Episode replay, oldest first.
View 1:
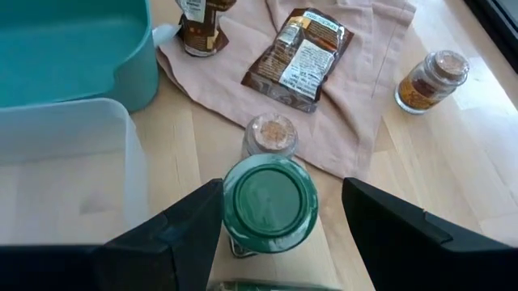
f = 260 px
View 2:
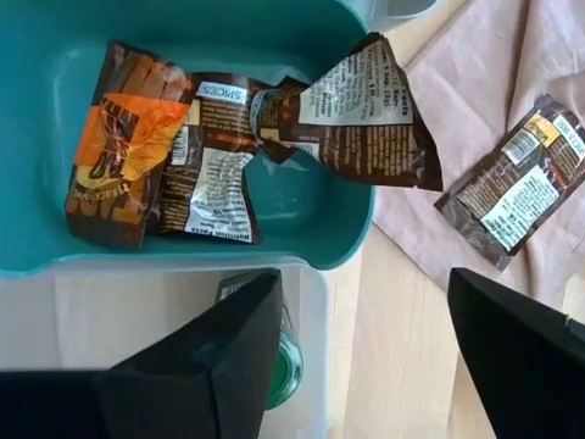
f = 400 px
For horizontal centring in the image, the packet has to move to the left.
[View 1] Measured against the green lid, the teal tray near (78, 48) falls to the left in the image.
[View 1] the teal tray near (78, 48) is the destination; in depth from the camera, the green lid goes farther
